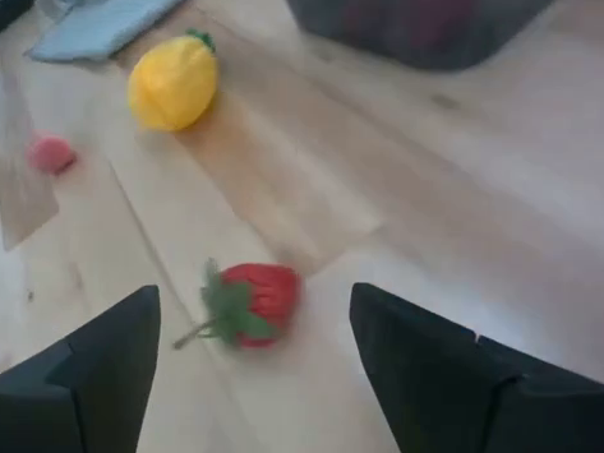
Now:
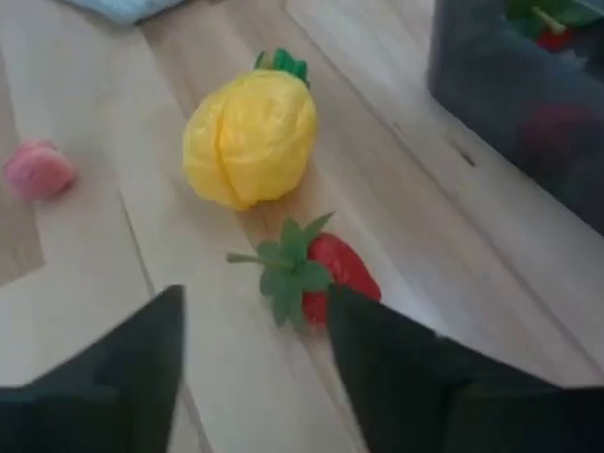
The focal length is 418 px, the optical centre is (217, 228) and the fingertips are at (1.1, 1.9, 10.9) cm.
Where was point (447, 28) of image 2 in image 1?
out of view
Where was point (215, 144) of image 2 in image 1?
[140, 80]
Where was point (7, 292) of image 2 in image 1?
[36, 236]
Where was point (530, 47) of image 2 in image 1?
out of view
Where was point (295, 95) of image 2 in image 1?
[190, 43]
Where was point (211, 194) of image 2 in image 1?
[151, 122]
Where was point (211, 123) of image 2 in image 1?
[137, 70]
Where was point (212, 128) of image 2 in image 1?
[138, 72]
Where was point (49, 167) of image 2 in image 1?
[54, 146]
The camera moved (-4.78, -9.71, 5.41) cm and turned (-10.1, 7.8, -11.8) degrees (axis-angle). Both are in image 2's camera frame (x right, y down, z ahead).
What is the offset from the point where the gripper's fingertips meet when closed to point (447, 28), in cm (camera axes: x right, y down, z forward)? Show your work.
Same point in image 1: out of view, so can't triangulate
Depth ≈ 15.1 cm
Right of the camera = (x - centre x) × depth / focal length = (447 - 217) × 15.1 / 418 = 8.3 cm
Down from the camera = (y - centre y) × depth / focal length = (28 - 228) × 15.1 / 418 = -7.2 cm
Offset = (right, down, depth) - fingertips = (8.3, -7.2, 15.1) - (1.1, 1.9, 10.9) = (7.2, -9.1, 4.2) cm
Between the fingers? no
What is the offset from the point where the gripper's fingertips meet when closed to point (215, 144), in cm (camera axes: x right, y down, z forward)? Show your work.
Same point in image 1: (140, 80)
Lens distortion: small
With the camera's turn undone = (140, 80) rotated by (10.1, -7.8, 11.8) degrees = (114, -37)
Shift in y = -37 - 144 = -181 px
Pixels from centre = -37 - 228 = -265 px
Depth = (focal length × move down - pixels from centre × move ahead) / shift = (418 × (-9.71) - (-265) × 5.41) / (-181) = (-4058.78 - (-1433.65)) / (-181) = -2625.13 / (-181) = 14.5 cm
Right of the camera = (x - centre x) × depth / focal length = (215 - 217) × 14.5 / 418 = -0.1 cm
Down from the camera = (y - centre y) × depth / focal length = (144 - 228) × 14.5 / 418 = -2.9 cm
Offset = (right, down, depth) - fingertips = (-0.1, -2.9, 14.5) - (1.1, 1.9, 10.9) = (-1.2, -4.8, 3.6) cm
Between the fingers? no
